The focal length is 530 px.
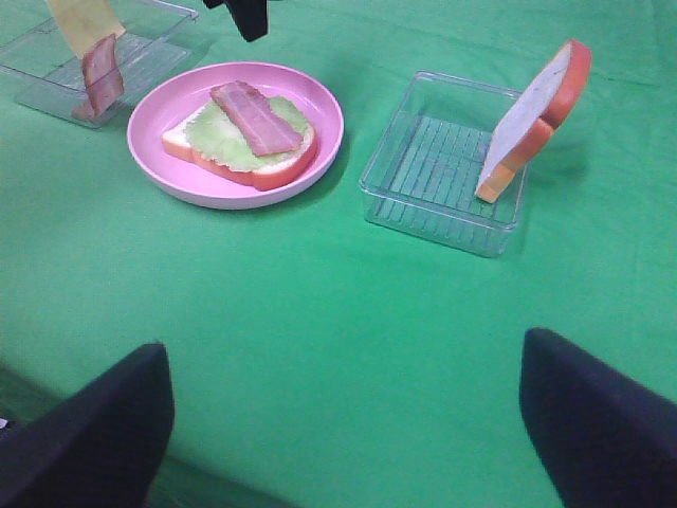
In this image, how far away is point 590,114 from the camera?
595 millimetres

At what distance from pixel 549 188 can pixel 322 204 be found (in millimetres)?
221

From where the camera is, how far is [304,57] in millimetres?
655

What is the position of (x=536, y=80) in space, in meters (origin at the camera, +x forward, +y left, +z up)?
(0.495, -0.184, 0.143)

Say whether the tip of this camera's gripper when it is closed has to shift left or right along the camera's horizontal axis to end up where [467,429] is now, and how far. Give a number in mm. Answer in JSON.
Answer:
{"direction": "right", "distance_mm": 86}

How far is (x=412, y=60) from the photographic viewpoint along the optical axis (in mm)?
658

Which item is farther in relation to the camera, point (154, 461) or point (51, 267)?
point (51, 267)

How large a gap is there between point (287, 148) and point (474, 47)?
1.095ft

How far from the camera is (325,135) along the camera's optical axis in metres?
0.532

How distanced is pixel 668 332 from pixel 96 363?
428mm

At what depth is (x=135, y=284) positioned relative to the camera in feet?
1.398

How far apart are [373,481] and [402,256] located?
183 mm

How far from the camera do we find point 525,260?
17.88 inches

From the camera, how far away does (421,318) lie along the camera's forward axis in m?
0.413

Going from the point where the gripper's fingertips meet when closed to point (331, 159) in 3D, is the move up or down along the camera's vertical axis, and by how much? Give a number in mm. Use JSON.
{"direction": "up", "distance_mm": 103}

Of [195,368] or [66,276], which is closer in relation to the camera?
[195,368]

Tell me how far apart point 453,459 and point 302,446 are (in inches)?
3.87

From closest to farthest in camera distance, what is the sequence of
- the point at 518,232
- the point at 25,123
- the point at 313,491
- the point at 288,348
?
the point at 313,491
the point at 288,348
the point at 518,232
the point at 25,123

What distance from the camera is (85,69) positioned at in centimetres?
51.0

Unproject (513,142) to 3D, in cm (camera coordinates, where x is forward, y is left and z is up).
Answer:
(45.8, -15.1, 8.0)

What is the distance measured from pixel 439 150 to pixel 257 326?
269mm

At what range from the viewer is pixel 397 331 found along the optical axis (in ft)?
1.327

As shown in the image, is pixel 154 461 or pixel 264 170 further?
pixel 264 170

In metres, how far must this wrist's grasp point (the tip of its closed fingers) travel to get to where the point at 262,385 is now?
0.269

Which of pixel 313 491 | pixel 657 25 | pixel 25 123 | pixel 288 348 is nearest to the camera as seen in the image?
pixel 313 491

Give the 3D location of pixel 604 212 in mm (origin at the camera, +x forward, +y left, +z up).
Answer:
(496, -248, 21)

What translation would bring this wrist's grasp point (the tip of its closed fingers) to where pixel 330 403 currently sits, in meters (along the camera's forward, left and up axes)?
(0.246, 0.006, -0.085)
